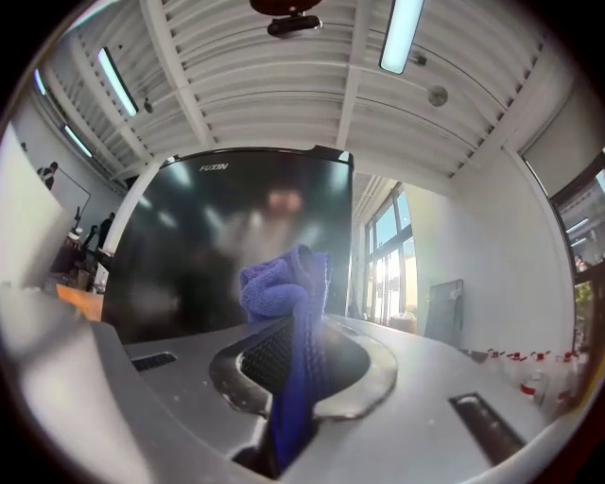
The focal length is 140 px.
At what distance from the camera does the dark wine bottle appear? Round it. No dark wine bottle in view
Checking: how far is the surface at 292,141 from my camera right now? Round it. 173 cm
Give me the range from the camera to the blue cloth. Round it. 9 cm
